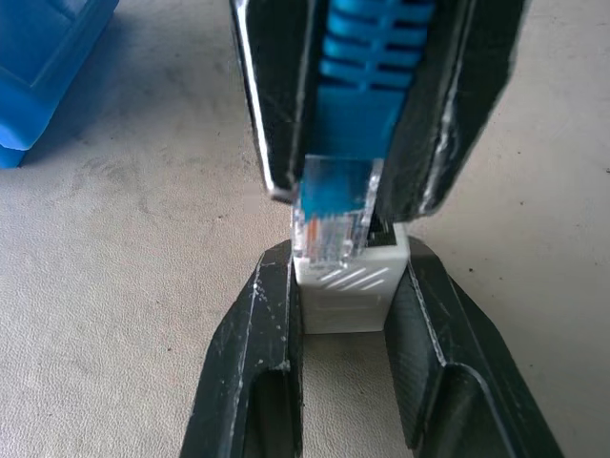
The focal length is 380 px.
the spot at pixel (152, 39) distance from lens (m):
0.16
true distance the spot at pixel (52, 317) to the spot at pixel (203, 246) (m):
0.04
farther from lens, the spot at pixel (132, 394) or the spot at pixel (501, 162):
spot at pixel (501, 162)
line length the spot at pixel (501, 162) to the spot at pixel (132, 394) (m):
0.13
